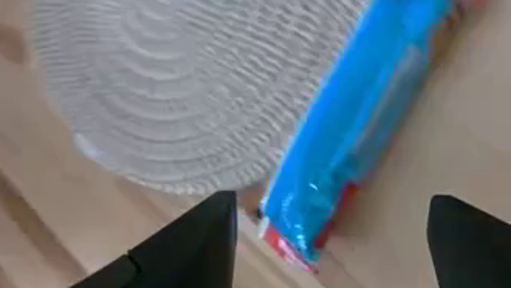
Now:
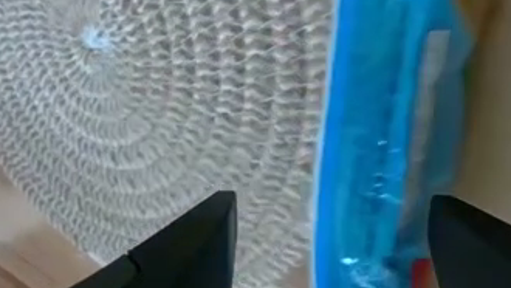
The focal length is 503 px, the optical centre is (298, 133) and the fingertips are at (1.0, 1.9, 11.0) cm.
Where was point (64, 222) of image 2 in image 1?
[67, 104]
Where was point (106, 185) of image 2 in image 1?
[126, 84]
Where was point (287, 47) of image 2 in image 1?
[316, 33]
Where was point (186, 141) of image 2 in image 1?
[212, 70]
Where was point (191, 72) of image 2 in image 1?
[240, 25]
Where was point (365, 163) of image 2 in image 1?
[334, 129]
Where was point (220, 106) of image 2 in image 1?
[251, 54]
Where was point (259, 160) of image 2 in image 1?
[263, 98]
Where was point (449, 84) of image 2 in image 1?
[404, 89]
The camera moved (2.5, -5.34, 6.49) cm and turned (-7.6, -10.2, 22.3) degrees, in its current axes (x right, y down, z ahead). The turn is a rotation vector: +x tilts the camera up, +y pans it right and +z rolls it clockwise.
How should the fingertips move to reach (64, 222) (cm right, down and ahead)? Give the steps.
Same point in image 1: (67, 104)
Lens distortion: small
Corrected for the turn = (67, 104) rotated by (7.6, 10.2, -22.3) degrees = (159, 110)
Disparity in y = 110 - 222 = -112 px
Pixels from centre = 110 - 133 = -23 px
Depth = (focal length * move down - pixels from centre * move ahead) / disparity = (503 * (-5.34) - (-23) * 6.49) / (-112) = (-2686.02 - (-149.27)) / (-112) = -2536.75 / (-112) = 22.6 cm
Right of the camera = (x - centre x) * depth / focal length = (64 - 298) * 22.6 / 503 = -10.5 cm
Down from the camera = (y - centre y) * depth / focal length = (222 - 133) * 22.6 / 503 = 4.0 cm
From the fingertips = (right, down, depth) - fingertips = (-10.5, 4.0, 22.6) - (1.0, 1.9, 11.0) = (-11.5, 2.1, 11.6) cm
Is that point where the fingertips would close? no
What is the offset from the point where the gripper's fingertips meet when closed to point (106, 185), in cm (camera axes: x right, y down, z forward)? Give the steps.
Same point in image 1: (126, 84)
Lens distortion: small
Corrected for the turn = (126, 84) rotated by (7.6, 10.2, -22.3) degrees = (200, 71)
Disparity in y = 71 - 185 = -114 px
Pixels from centre = 71 - 133 = -62 px
Depth = (focal length * move down - pixels from centre * move ahead) / disparity = (503 * (-5.34) - (-62) * 6.49) / (-114) = (-2686.02 - (-402.38)) / (-114) = -2283.64 / (-114) = 20.0 cm
Right of the camera = (x - centre x) * depth / focal length = (106 - 298) * 20.0 / 503 = -7.6 cm
Down from the camera = (y - centre y) * depth / focal length = (185 - 133) * 20.0 / 503 = 2.1 cm
From the fingertips = (right, down, depth) - fingertips = (-7.6, 2.1, 20.0) - (1.0, 1.9, 11.0) = (-8.6, 0.2, 9.0) cm
Is that point where the fingertips would close? no
